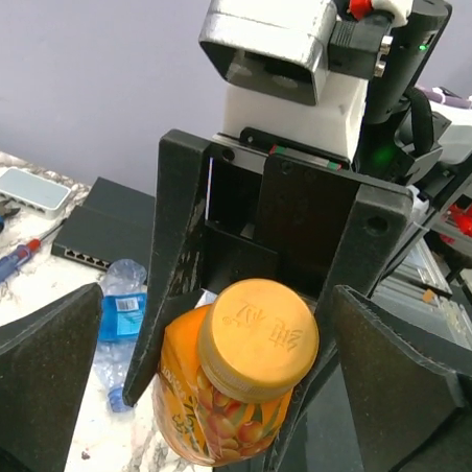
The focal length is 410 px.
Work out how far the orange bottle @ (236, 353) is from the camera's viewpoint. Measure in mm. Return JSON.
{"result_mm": 130}
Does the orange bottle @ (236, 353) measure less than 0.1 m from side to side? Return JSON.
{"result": true}
